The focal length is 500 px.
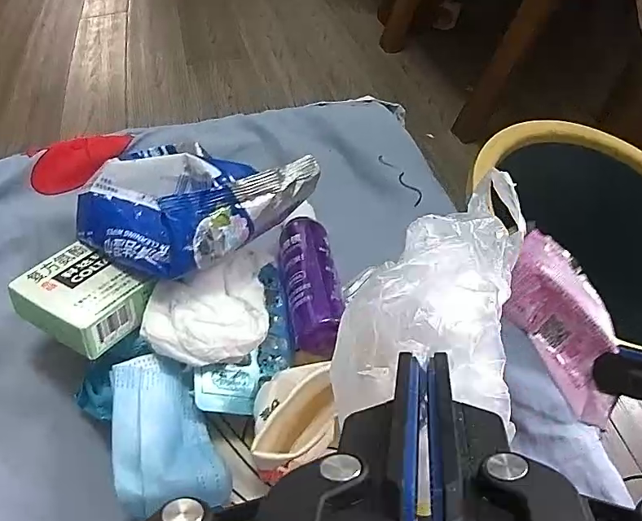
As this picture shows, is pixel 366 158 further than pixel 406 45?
No

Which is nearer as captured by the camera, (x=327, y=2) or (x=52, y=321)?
(x=52, y=321)

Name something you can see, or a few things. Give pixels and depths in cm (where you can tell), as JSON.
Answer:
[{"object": "barcode", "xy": [115, 321], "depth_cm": 22.0}, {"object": "flattened paper cup", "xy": [292, 418]}, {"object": "crumpled clear plastic bag", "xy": [430, 296]}, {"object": "purple bottle", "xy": [312, 280], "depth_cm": 28.4}]

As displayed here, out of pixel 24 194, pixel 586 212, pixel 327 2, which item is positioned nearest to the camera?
pixel 24 194

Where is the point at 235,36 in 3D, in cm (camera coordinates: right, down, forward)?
(-19.1, -45.3, 95.1)

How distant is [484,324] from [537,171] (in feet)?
1.175

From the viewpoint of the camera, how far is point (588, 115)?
37.33 inches

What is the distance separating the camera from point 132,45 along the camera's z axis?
2.960 feet

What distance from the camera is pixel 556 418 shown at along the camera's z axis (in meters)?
0.267

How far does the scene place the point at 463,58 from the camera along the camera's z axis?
3.308 feet

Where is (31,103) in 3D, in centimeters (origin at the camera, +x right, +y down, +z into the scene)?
(-53.8, -27.0, 76.7)

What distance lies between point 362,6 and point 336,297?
41.20 inches

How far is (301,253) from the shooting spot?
29.8 centimetres

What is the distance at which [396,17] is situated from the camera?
929 mm

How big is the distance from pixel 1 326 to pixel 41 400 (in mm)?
60

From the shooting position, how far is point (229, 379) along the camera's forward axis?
0.243 m

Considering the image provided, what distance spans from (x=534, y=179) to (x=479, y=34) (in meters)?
0.832

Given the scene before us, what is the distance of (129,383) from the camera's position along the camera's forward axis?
8.49 inches
